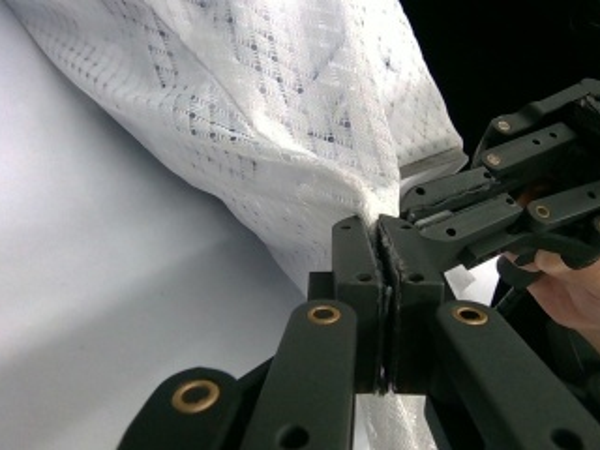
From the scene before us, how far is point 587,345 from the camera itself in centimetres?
32.0

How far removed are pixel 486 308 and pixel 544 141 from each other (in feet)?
0.37

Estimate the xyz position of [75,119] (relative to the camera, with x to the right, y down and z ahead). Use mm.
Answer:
(-105, -50, 200)

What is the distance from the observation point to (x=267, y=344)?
189 millimetres

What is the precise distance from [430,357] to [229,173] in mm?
106

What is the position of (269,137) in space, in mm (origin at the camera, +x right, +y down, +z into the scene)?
(-10, -30, 139)

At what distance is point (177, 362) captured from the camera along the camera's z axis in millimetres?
161

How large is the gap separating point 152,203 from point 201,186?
0.03m

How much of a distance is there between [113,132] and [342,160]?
0.13 metres

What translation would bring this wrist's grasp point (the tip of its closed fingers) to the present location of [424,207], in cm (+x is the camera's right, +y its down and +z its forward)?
(2.2, -1.4, 2.1)

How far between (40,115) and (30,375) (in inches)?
4.54

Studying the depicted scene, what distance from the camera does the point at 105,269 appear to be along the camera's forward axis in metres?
0.17

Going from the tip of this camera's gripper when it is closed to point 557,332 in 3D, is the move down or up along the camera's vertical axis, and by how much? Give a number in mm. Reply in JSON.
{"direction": "down", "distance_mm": 86}

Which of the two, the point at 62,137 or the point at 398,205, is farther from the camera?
the point at 62,137

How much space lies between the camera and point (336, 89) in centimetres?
15.5

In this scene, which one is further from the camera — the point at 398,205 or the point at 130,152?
the point at 130,152

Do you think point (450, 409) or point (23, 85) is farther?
point (23, 85)

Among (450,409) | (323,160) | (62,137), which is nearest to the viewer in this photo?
(450,409)

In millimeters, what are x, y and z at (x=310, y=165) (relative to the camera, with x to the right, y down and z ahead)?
(4, -18, 127)

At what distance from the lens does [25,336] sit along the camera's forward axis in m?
0.14

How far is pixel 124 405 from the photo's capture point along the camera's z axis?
0.466 ft

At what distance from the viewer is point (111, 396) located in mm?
142

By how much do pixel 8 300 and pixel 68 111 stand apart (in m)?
0.10

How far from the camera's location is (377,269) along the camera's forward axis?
89 mm

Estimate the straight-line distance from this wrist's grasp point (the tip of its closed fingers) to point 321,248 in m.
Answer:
0.05

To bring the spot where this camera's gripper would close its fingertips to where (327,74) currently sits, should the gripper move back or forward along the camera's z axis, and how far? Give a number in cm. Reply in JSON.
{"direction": "forward", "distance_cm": 4.5}

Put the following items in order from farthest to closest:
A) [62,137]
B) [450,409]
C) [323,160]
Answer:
1. [62,137]
2. [323,160]
3. [450,409]
